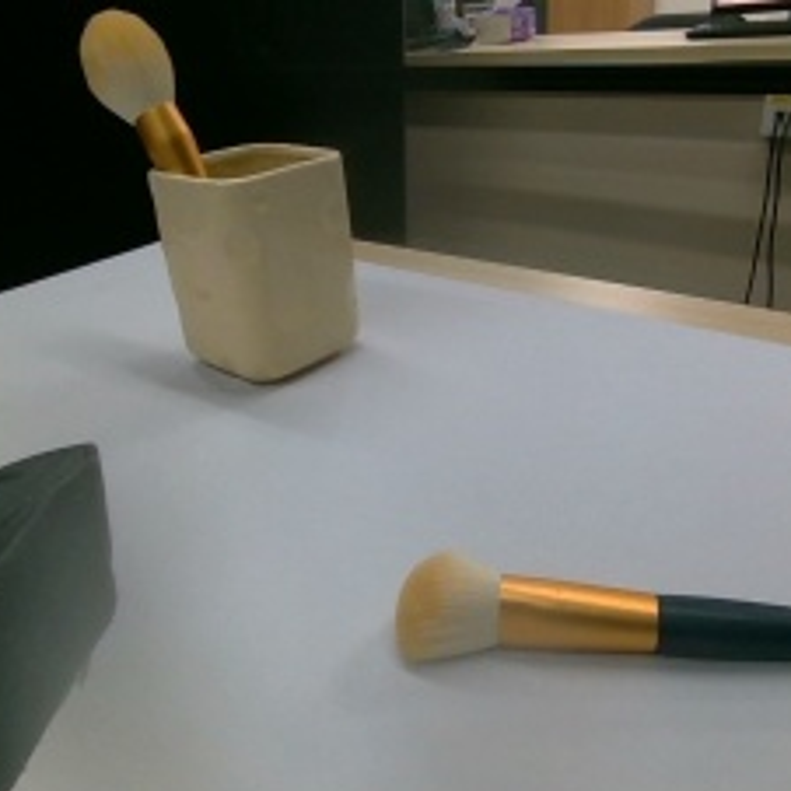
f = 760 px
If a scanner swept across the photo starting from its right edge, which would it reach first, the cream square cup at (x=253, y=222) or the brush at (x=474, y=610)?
the brush
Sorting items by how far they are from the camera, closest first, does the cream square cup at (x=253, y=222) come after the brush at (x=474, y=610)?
yes
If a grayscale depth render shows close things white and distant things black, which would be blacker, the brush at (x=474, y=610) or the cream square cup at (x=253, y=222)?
the cream square cup
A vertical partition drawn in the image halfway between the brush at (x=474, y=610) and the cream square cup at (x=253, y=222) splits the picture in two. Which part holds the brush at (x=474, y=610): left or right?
right
